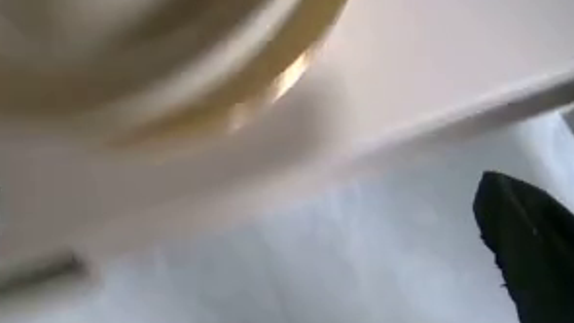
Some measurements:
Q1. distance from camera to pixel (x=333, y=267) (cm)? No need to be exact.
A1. Its depth is about 59 cm.

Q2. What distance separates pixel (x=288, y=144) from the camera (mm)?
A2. The camera is 215 mm from pixel (x=288, y=144).

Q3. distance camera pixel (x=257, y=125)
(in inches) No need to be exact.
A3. Depth: 8 in.

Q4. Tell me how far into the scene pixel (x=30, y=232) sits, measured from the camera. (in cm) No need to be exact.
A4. Maybe 22 cm.

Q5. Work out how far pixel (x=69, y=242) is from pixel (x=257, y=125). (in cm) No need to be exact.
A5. ~8 cm

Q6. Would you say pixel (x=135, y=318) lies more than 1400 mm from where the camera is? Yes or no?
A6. No

